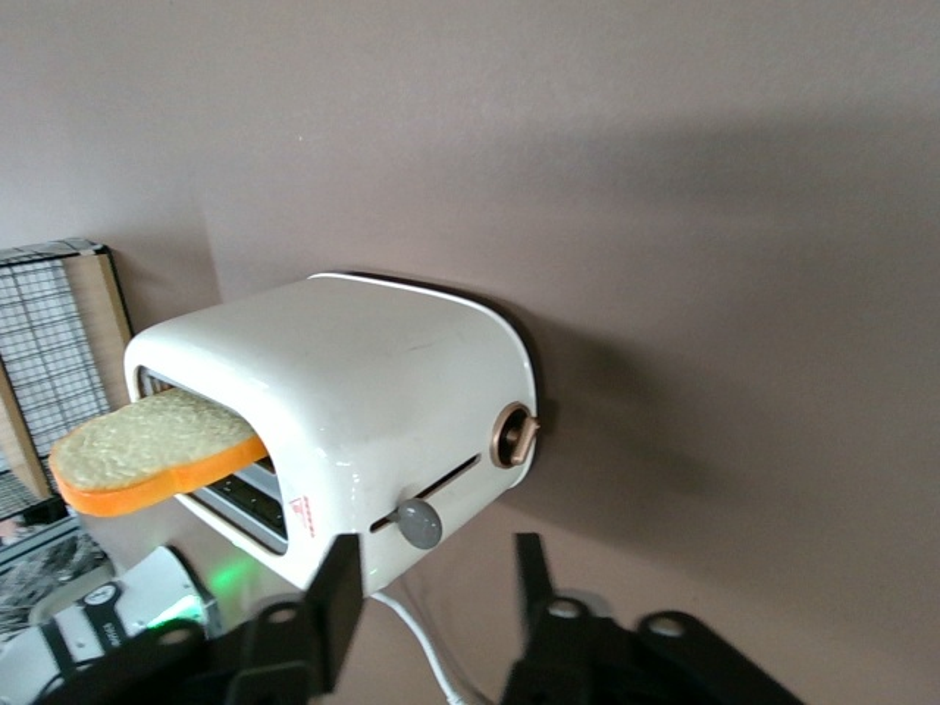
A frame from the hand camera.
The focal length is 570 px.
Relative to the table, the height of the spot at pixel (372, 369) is 11.4 cm.
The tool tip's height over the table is 19.2 cm.
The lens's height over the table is 28.3 cm.
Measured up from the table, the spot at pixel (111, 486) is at 21.7 cm.
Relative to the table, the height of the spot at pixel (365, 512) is 15.0 cm.
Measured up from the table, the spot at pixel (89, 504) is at 22.6 cm.
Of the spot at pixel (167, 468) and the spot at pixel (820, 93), the spot at pixel (167, 468) is higher.
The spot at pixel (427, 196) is 0.0 cm above the table.
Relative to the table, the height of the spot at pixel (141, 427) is 18.5 cm.
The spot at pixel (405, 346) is 8.7 cm above the table.
